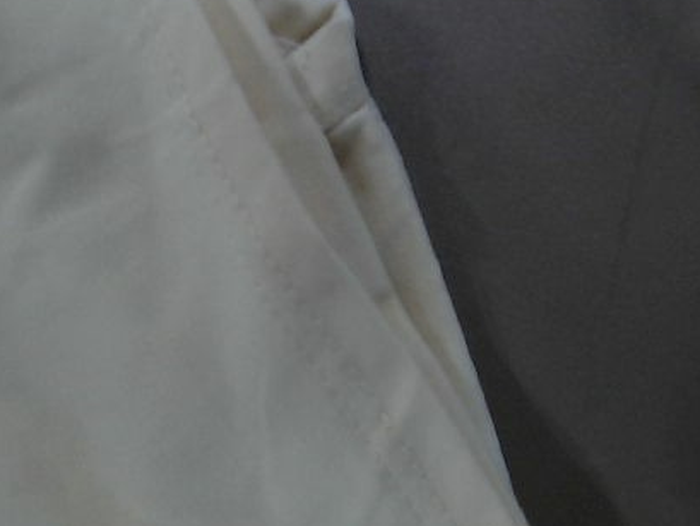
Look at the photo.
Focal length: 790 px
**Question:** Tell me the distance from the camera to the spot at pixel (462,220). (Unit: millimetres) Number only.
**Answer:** 170

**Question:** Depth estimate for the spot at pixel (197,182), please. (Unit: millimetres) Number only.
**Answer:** 166

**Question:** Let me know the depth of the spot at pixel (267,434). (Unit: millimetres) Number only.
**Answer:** 169

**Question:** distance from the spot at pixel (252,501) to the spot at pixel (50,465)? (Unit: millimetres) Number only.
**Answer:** 47

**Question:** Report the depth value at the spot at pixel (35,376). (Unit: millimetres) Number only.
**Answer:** 177

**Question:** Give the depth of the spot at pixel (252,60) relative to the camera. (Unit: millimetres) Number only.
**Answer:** 163

